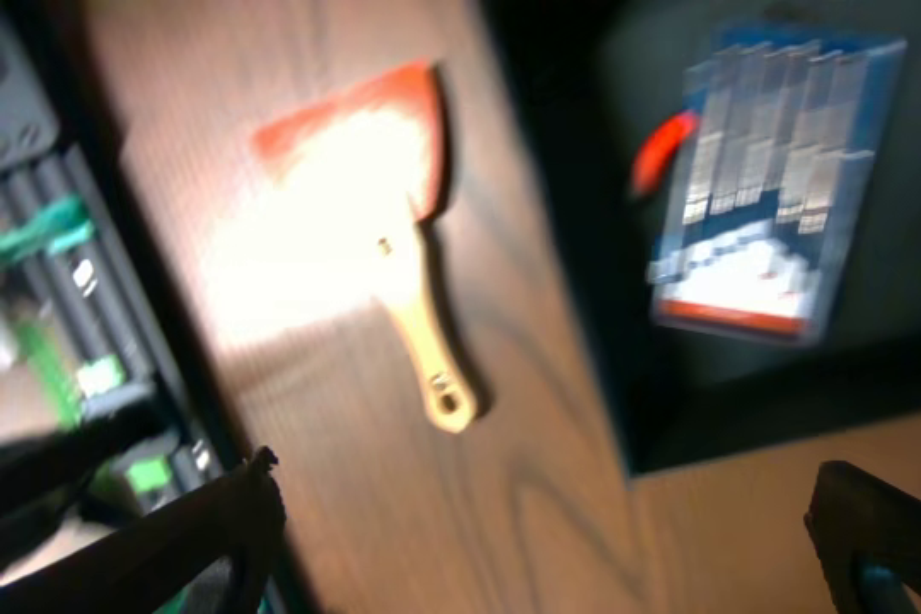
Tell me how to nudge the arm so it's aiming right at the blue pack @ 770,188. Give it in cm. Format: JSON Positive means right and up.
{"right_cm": 10.0, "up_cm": 1.6}
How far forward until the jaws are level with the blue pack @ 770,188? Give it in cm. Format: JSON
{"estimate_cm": 17.3}
